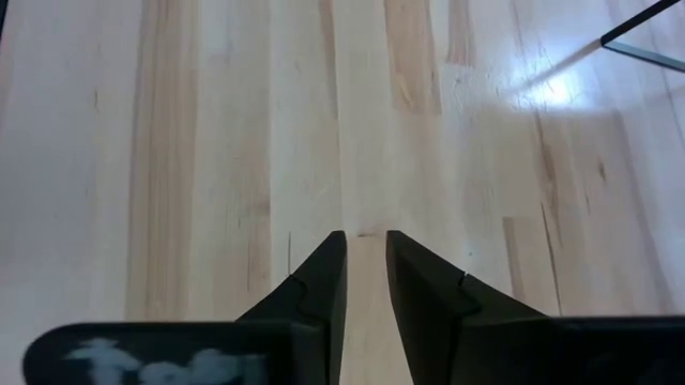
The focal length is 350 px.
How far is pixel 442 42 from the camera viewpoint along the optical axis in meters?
0.29

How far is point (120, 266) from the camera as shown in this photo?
17.6cm

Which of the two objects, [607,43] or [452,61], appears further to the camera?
[607,43]

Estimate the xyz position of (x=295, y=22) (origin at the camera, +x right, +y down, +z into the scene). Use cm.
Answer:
(-3.1, -11.9, 24.3)

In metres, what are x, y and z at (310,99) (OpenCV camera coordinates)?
(-0.020, -0.062, 0.234)

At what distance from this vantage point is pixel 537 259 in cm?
26.9

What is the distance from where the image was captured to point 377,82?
255 mm

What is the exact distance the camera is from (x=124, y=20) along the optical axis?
20.4cm

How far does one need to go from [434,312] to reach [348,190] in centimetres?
16.2

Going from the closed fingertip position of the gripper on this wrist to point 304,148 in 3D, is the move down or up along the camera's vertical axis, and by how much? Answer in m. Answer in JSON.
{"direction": "up", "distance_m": 0.047}

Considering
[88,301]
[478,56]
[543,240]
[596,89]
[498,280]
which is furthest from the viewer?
[596,89]

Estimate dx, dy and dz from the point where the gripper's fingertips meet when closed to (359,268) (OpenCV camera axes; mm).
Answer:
(1, 30, 110)

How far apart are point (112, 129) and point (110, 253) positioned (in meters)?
0.07

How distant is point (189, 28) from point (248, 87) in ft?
0.17

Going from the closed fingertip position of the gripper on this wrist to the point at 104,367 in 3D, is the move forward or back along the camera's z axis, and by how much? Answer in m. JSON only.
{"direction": "back", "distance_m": 0.073}

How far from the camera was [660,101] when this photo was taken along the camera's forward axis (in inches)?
14.79

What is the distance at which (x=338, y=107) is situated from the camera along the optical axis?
0.786 feet

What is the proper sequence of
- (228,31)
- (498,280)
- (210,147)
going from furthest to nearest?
1. (498,280)
2. (228,31)
3. (210,147)

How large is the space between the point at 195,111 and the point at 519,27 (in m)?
0.30

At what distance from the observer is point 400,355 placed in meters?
0.21

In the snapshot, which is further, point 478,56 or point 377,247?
point 478,56

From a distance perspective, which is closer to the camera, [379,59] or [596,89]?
[379,59]

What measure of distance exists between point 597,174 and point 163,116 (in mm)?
359

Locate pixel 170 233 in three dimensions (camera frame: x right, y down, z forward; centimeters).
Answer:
(-9.2, 2.2, 18.7)

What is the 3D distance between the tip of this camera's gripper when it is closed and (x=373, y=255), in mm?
117

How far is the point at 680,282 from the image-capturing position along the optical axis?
319mm

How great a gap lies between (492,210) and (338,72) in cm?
15.5
